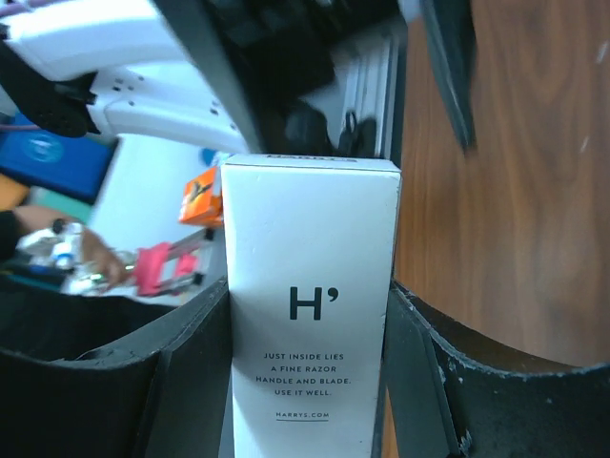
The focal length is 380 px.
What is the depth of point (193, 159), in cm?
176.0
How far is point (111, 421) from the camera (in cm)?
5.6
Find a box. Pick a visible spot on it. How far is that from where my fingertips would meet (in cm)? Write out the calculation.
Where the fingertips would meet: at (309, 280), depth ≈ 14.9 cm
Box: at (310, 221), depth ≈ 11.2 cm
Forward = object depth − fingertip depth = 11.2 − 14.9 = -3.7 cm
Right of the fingertips ≈ 0.1 cm
Down from the fingertips ≈ -2.2 cm
Total distance = √(forward² + right² + down²) = √((-3.7)² + 0.1² + (-2.2)²) = 4.3 cm
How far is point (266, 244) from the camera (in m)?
0.12
